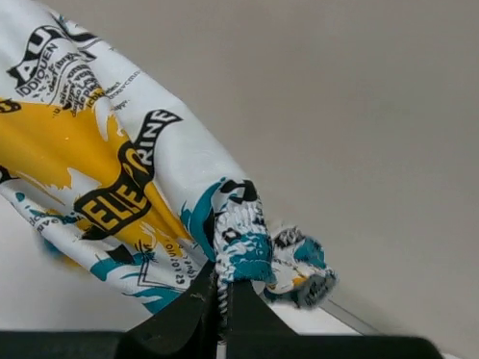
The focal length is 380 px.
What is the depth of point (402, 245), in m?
0.508
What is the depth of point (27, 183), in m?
0.158
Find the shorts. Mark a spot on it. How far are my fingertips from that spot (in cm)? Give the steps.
Where the fingertips would meet: pixel (226, 266), depth ≈ 14.9 cm
Shorts: pixel (89, 153), depth ≈ 15.6 cm
Ahead = object depth - fingertip depth = 15.6 - 14.9 = 0.7 cm
Right of the fingertips ≈ -5.7 cm
Down from the fingertips ≈ -4.6 cm
Straight-line distance = √(ahead² + right² + down²) = √(0.7² + (-5.7)² + (-4.6)²) = 7.4 cm
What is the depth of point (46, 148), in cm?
15.7
